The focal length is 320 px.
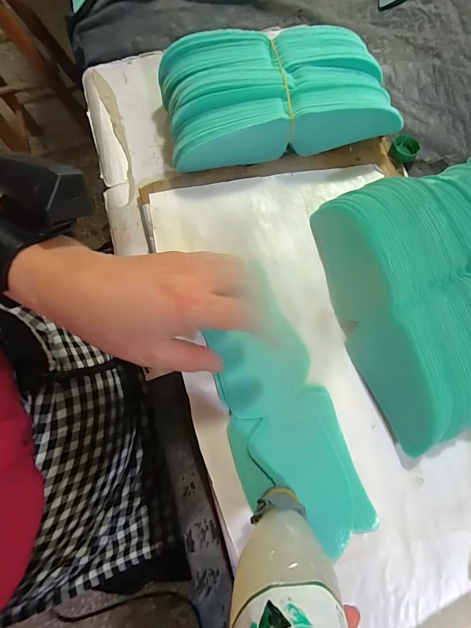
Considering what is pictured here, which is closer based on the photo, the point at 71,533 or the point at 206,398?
the point at 206,398

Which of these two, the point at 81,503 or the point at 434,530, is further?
the point at 81,503

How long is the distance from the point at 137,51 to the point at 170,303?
369 millimetres

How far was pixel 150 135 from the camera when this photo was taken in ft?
1.204

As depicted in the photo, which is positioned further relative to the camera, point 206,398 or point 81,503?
point 81,503

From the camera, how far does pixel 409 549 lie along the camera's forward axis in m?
0.266

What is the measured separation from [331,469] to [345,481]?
0.59 inches

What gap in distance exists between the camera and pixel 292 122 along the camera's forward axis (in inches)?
11.50

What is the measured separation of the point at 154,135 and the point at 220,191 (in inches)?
4.40

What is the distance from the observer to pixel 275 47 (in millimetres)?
303

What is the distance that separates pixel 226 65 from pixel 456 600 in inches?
20.45

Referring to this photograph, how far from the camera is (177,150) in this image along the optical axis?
1.029ft

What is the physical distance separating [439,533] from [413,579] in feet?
0.137

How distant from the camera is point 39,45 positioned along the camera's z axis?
900 mm

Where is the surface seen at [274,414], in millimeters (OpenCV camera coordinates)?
(39, 87, 286)

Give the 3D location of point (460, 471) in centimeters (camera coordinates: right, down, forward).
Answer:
(20.2, 13.7, 26.9)

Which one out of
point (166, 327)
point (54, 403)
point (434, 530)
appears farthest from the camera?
point (54, 403)

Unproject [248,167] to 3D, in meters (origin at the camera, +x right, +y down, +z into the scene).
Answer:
(0.018, -0.167, 0.341)

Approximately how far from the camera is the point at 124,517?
41.6 cm

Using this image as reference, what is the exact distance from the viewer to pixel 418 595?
0.261m

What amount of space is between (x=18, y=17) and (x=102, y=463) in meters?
1.103

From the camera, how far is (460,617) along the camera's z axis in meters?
0.255

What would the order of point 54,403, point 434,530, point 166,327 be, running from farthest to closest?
point 54,403 → point 434,530 → point 166,327
